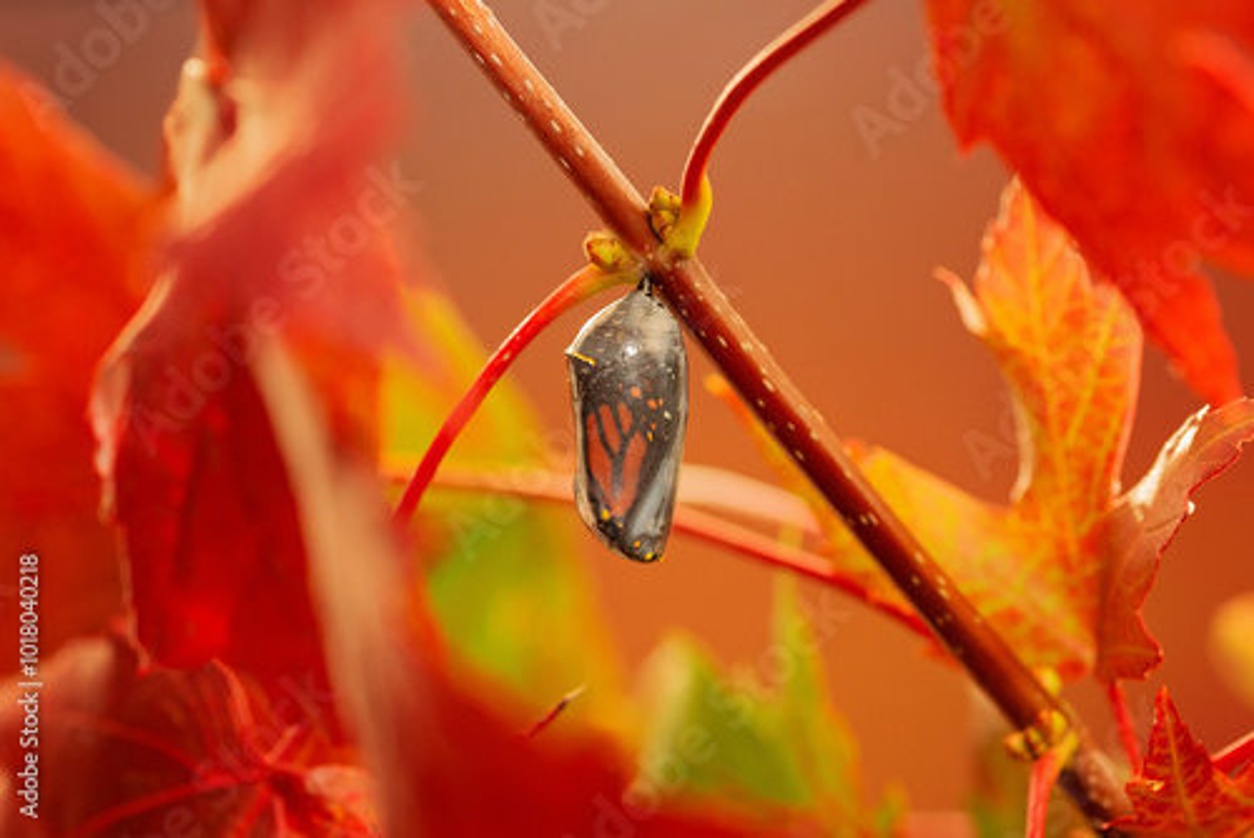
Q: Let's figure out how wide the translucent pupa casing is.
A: The translucent pupa casing: about 0.4 inches.
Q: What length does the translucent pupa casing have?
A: It's 1.0 inches long.
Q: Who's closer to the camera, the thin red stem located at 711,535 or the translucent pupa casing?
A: The translucent pupa casing is closer to the camera.
